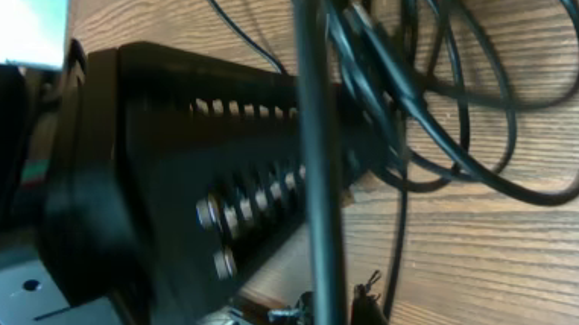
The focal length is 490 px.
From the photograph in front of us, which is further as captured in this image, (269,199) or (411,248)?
(411,248)

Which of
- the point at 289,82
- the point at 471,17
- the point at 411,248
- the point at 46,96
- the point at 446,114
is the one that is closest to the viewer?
the point at 46,96

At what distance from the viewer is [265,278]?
21.61 inches

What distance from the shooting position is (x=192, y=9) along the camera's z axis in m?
0.414

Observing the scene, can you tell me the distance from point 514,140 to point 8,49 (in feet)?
0.694

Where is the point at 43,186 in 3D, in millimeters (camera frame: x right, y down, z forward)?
(-50, 5, 108)

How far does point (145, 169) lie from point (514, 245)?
221mm

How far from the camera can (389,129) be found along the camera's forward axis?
0.478 feet

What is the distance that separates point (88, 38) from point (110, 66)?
54.3cm

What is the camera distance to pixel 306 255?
45.4 cm

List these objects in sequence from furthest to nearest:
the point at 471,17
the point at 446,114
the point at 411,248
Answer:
the point at 411,248
the point at 446,114
the point at 471,17

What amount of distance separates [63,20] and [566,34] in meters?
0.186

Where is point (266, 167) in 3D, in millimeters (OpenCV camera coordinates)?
(-6, 1, 138)

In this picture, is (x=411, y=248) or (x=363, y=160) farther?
(x=411, y=248)

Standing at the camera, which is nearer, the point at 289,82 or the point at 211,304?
the point at 211,304

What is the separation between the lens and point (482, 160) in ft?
0.835

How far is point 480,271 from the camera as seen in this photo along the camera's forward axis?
293 mm

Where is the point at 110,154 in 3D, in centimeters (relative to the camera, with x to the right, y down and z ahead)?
(-3.8, -0.2, 11.1)

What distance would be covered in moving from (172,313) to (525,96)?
0.179 metres

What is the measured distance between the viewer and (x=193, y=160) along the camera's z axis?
0.400 ft

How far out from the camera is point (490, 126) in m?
0.242

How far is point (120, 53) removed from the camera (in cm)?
14.9

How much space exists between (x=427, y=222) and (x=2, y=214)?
0.833 ft
